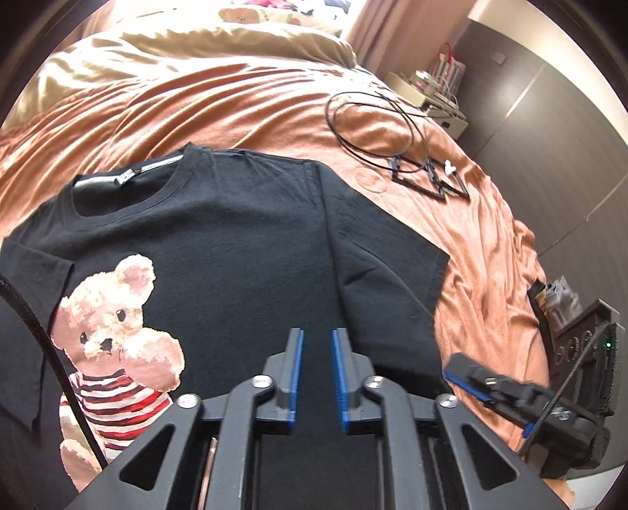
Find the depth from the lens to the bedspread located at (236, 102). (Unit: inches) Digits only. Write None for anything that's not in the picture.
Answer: 11.9
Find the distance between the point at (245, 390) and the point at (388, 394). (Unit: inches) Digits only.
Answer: 1.9
